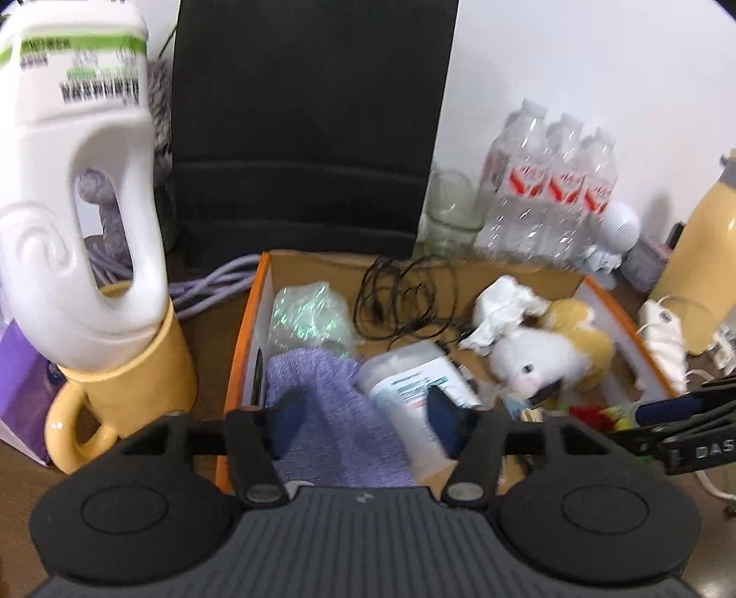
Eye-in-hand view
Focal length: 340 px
The point at (127,60) has a depth from the camera of 0.118 m.
The distance from the camera to the point at (560,430) is 0.082 m.
Along the optical axis, the point at (100,358) lies beyond the point at (74,332) by 0.021 m.
The range from the camera to the point at (189,175) is 0.290 m.
